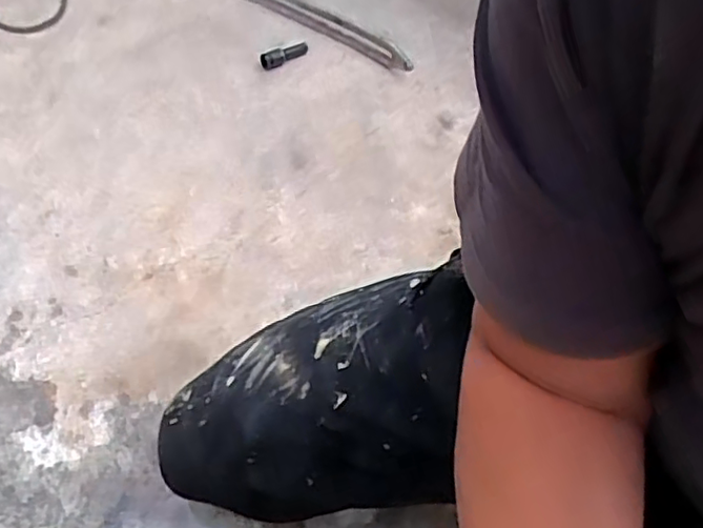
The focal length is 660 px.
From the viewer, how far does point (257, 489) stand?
56.0 centimetres

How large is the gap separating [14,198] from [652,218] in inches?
34.35

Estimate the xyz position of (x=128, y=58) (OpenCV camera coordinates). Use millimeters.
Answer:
(-364, -335, 1057)

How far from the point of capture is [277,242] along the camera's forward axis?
35.60 inches

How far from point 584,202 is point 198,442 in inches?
17.28

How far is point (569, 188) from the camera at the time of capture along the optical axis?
0.808ft

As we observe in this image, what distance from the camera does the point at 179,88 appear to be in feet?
3.359

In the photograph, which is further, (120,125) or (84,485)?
(120,125)

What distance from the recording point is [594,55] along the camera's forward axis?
0.214m

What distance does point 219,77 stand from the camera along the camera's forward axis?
1050 mm

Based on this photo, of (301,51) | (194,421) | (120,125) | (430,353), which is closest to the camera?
(430,353)

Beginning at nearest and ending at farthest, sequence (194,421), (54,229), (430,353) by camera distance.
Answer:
(430,353), (194,421), (54,229)

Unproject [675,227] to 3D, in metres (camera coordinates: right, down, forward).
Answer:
(0.109, -0.012, 0.228)

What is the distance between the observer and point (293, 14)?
1107mm

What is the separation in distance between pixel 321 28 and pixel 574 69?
3.163 feet

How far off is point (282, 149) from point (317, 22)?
0.900 feet

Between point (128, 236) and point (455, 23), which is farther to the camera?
point (455, 23)

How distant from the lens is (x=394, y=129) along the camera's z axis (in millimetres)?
1037

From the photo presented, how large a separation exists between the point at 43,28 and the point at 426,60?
0.630m

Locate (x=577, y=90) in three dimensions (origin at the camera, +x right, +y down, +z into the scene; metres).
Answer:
(0.075, -0.058, 0.225)

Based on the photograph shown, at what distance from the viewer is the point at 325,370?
540 mm

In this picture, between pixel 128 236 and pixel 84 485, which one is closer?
pixel 84 485

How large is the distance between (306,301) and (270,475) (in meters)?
0.343
